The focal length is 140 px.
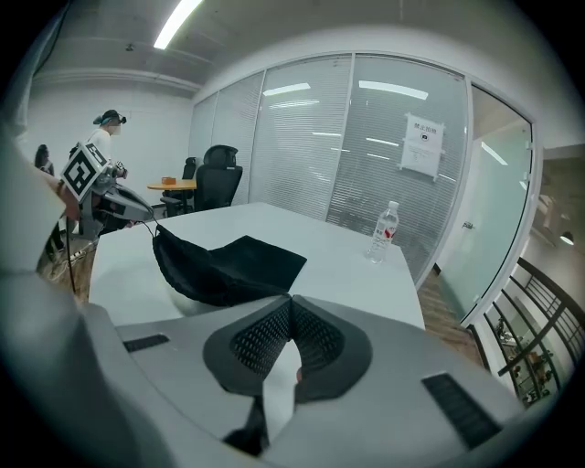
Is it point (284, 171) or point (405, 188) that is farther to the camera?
point (284, 171)

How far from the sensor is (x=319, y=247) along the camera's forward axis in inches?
20.22

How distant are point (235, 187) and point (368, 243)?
1.15m

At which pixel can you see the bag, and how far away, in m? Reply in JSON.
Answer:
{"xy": [225, 266], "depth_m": 0.319}

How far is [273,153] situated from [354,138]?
33.87 inches

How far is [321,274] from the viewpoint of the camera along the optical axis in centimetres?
36.5

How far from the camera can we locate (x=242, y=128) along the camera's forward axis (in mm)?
1533

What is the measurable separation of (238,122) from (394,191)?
6.819 feet

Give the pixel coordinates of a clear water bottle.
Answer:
[385, 232]

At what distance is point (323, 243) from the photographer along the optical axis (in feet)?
1.79

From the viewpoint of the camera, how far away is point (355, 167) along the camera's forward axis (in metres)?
1.08

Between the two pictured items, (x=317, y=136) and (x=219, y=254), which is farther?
(x=317, y=136)

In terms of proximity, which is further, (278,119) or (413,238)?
(278,119)

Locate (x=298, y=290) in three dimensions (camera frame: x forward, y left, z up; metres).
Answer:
(0.300, -0.011, -0.136)

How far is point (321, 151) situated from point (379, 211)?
76.4cm

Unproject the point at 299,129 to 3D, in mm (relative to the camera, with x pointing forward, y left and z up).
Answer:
(1211, -59, 1030)

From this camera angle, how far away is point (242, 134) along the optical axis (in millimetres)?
1559

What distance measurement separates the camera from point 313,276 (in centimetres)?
35.3

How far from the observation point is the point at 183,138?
2.18 metres
